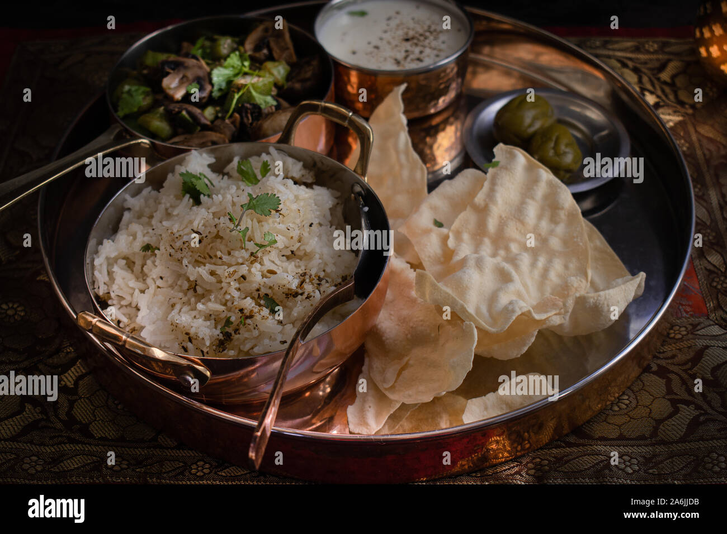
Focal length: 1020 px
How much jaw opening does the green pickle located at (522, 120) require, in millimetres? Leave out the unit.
23
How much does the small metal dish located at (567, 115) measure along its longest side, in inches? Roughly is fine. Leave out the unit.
4
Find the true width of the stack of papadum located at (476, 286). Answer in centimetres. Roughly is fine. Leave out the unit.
13
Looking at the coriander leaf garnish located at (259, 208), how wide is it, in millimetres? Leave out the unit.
25
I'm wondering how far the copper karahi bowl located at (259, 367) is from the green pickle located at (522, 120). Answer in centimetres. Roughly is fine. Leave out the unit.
22
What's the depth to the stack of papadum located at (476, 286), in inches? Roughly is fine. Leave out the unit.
18
